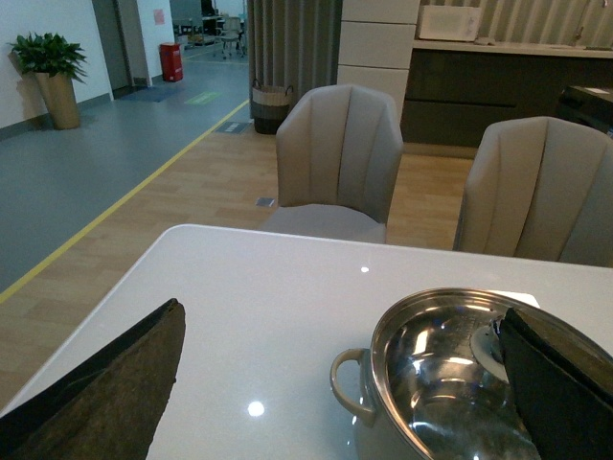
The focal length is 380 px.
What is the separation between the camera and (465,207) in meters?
1.116

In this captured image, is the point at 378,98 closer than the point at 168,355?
No

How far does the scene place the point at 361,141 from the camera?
4.807 feet

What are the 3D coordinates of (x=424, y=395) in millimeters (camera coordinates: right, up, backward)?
(135, -181, -432)

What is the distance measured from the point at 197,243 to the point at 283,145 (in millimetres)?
772

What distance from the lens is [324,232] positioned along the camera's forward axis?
4.654 ft

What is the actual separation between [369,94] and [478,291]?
3.726 feet

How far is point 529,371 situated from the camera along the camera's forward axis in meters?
0.087

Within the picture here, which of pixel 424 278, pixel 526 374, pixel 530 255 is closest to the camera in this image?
pixel 526 374

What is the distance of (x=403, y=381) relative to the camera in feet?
1.368

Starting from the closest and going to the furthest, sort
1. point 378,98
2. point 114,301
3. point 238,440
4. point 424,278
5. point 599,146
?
point 238,440
point 114,301
point 424,278
point 599,146
point 378,98

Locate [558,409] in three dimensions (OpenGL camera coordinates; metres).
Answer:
(0.053, -0.036, -0.079)

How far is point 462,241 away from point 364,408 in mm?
933

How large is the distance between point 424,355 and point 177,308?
403 mm

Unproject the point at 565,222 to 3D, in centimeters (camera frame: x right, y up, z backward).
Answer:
(77.8, 4.0, -113.5)

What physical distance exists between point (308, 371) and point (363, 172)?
1.093m

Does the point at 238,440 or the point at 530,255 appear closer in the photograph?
the point at 238,440

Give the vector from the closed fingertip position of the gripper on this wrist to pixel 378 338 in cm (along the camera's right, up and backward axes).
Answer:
(6.5, -8.3, -28.6)

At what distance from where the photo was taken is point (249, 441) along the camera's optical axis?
0.427 meters

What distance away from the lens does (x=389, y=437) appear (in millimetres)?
318

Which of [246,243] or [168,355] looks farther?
[246,243]

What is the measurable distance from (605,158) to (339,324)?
0.947 metres

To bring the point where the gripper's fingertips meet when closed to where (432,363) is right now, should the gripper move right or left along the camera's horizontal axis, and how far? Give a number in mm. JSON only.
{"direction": "right", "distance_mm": 139}

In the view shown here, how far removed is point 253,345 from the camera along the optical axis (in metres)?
0.559

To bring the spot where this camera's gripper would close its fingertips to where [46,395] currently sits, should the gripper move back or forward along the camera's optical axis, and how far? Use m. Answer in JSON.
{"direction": "back", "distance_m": 0.036}

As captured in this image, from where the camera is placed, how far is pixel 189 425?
44.0cm

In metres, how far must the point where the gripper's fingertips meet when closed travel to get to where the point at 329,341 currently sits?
0.491
